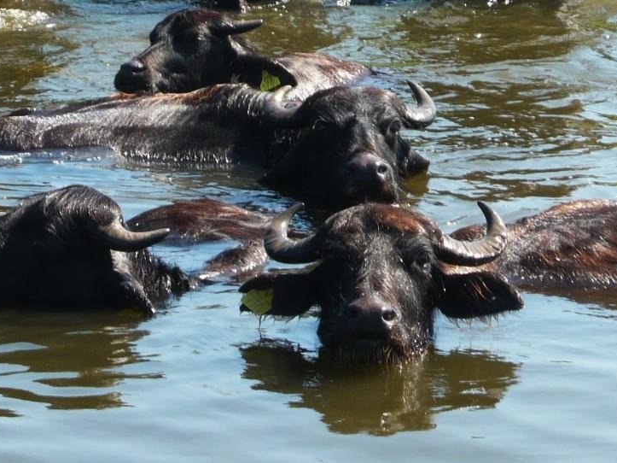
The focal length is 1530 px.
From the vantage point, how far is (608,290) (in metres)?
8.69

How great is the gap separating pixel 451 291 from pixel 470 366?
0.56 metres

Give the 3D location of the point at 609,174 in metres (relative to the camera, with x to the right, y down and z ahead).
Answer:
(2.41, -0.45, 12.21)

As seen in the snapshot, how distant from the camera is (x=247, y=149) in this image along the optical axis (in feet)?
43.7

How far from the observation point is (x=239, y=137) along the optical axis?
13374 millimetres

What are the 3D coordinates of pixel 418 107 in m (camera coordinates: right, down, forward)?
(0.91, -1.03, 12.64)

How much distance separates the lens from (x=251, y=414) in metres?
6.44

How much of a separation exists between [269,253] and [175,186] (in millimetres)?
4580

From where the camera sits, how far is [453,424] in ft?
20.8

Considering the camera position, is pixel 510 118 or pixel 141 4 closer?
pixel 510 118

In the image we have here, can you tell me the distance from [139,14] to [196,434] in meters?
15.3

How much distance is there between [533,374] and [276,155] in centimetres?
610

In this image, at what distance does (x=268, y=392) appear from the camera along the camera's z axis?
6.84 metres

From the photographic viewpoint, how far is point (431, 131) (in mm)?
14120

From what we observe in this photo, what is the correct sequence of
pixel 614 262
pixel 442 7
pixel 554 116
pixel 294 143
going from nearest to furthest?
pixel 614 262, pixel 294 143, pixel 554 116, pixel 442 7

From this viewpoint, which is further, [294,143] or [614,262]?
[294,143]

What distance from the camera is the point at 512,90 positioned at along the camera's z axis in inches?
628

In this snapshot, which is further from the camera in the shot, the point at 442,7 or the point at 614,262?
the point at 442,7

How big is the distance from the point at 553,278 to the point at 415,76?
318 inches

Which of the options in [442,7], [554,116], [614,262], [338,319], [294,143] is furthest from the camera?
[442,7]

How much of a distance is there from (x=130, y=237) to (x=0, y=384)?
1.46 metres

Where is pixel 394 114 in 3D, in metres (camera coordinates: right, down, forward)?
(0.67, -0.91, 11.84)

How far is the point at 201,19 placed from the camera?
1529cm
